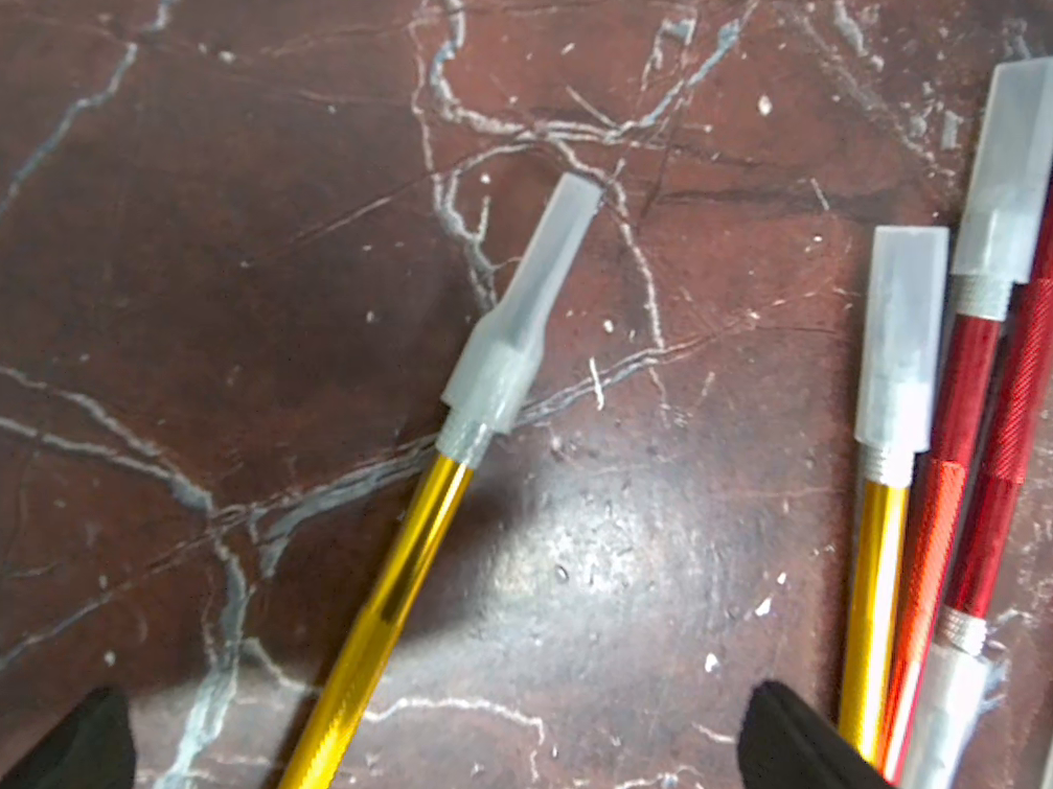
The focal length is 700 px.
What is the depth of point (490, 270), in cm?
12.2
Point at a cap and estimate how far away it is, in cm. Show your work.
Pixel: (489, 381)
Edge pixels: (454, 458), (585, 180)
Span in the image = √((585 - 454)² + (458 - 180)²) = 307 px
Physical span ≈ 5.1 cm
Depth = focal length × physical span / span in the image = 700 × 5.1 / 307 = 11.6 cm
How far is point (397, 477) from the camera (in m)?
0.12
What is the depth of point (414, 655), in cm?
12.6
